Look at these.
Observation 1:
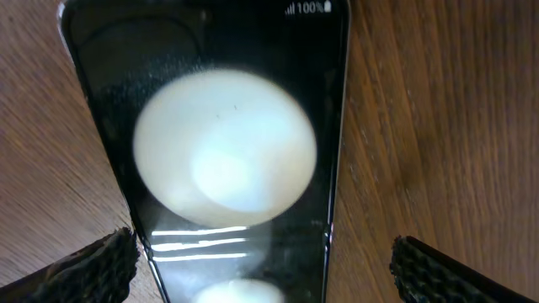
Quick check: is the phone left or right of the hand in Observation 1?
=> left
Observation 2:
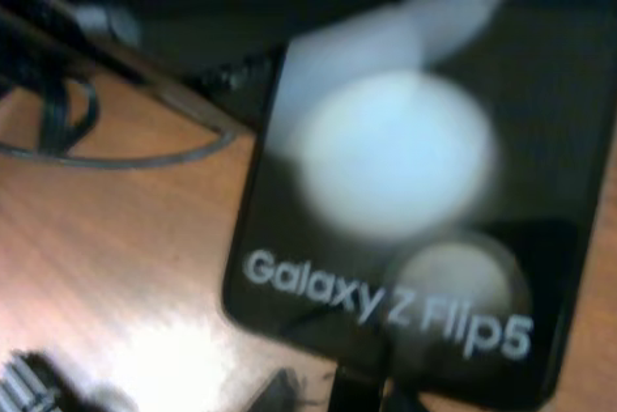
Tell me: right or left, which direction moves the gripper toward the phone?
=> right
